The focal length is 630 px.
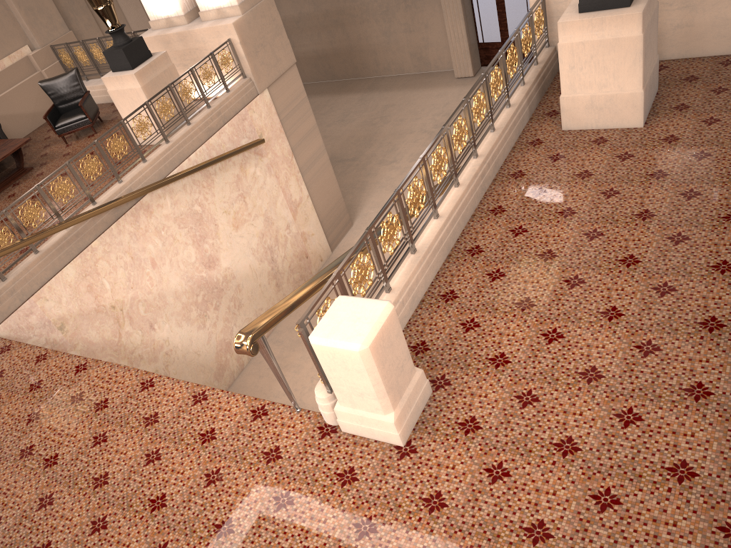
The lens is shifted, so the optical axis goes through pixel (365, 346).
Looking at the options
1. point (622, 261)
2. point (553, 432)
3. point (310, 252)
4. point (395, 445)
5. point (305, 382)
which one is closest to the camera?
point (553, 432)

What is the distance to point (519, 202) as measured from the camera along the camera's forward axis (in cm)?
521

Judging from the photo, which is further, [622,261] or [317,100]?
[317,100]

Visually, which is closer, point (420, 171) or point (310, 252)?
point (420, 171)

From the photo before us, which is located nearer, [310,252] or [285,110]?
[285,110]

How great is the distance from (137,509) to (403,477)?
1.74 meters

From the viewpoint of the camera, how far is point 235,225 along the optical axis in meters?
8.84

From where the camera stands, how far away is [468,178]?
5.20m

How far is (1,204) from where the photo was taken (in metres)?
8.68

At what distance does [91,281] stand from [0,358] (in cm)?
154

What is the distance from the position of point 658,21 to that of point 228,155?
517 cm

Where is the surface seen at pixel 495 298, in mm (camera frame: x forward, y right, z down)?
(4452, 922, -337)

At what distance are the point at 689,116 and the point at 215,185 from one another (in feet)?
18.6

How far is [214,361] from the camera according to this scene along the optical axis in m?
8.86

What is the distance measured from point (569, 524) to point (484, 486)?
1.58 feet

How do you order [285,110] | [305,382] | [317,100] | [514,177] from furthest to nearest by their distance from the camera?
[317,100]
[285,110]
[305,382]
[514,177]

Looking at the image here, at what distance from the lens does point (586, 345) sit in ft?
12.8

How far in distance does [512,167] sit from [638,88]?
3.87 ft

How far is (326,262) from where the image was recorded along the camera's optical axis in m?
10.8

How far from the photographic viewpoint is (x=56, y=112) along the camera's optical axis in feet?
32.1

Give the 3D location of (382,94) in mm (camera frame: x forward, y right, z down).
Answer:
(15342, 427, -6141)

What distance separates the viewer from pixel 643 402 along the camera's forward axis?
3495 mm

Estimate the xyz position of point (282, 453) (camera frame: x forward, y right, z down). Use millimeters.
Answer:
(3982, -527, 680)
